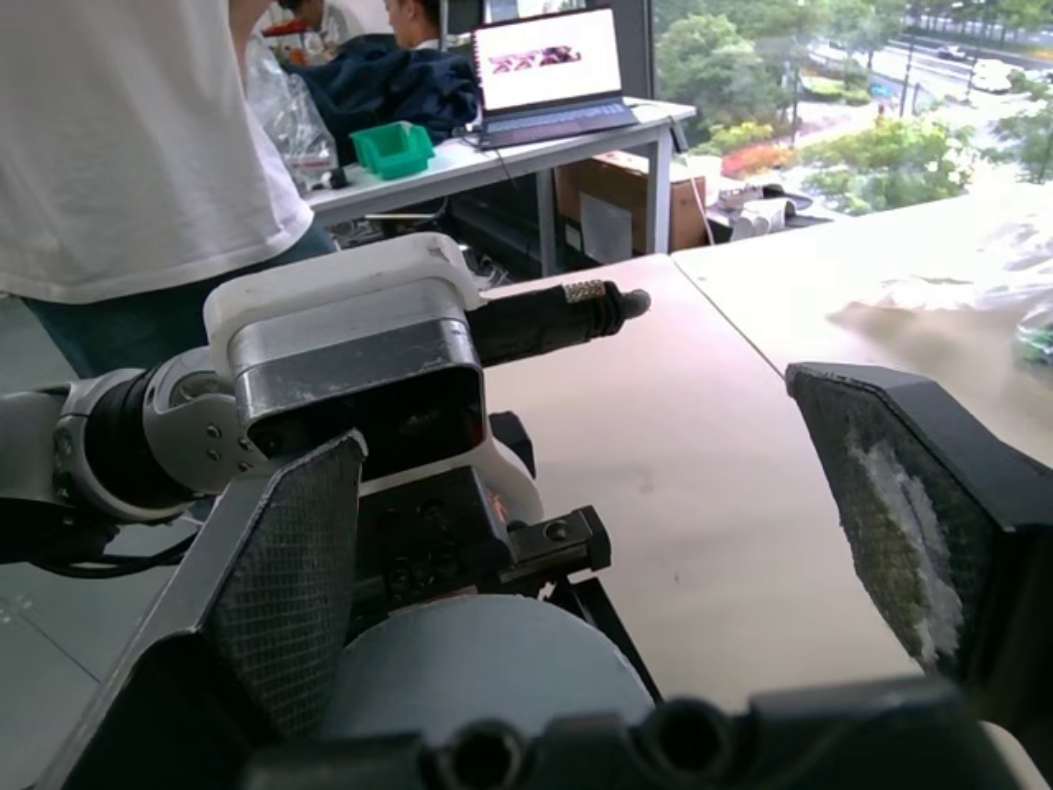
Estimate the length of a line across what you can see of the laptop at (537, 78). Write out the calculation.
Real span ~ 28.9 cm
Edge pixels: (483, 88), (618, 65)
Span in the image = sqrt((618 - 483)**2 + (88 - 65)**2) = 137 px
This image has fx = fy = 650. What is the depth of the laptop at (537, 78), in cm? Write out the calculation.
Distance from the camera = focal length * real span / span in the image = 650 * 28.9 / 137 = 137.1 cm
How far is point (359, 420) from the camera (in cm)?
11.1
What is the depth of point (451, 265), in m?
0.12
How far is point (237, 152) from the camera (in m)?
0.78
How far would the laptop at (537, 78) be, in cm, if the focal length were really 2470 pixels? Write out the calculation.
Distance from the camera = focal length * real span / span in the image = 2470 * 28.9 / 137 = 521.0 cm
